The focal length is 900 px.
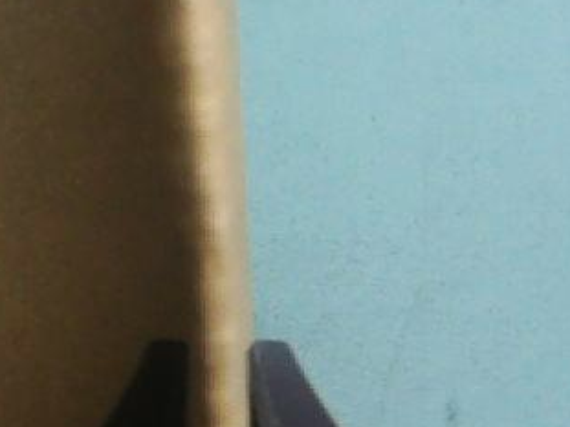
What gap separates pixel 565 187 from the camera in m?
0.46

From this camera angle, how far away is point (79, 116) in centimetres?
16.4

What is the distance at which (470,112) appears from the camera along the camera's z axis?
46.4 centimetres

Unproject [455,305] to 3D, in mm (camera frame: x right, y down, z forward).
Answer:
(78, 42, 432)

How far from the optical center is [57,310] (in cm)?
17.4

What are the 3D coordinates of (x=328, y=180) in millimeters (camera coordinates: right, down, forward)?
(21, -16, 439)

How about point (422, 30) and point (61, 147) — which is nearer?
point (61, 147)

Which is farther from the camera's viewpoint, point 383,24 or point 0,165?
point 383,24

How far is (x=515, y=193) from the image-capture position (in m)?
0.46

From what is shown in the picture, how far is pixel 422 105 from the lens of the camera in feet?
1.51

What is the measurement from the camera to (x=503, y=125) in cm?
46.5

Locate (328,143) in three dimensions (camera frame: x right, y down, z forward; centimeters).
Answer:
(2.1, -3.4, 44.5)

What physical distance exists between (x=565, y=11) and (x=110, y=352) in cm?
38.8

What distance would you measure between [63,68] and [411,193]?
0.989 ft

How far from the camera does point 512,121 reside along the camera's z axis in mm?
467

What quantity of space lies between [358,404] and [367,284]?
0.05 metres

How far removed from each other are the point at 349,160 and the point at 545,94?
0.366 feet

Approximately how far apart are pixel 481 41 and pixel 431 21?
2.7cm

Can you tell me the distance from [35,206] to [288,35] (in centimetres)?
30.6

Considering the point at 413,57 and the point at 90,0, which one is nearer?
the point at 90,0

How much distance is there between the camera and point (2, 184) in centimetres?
16.7
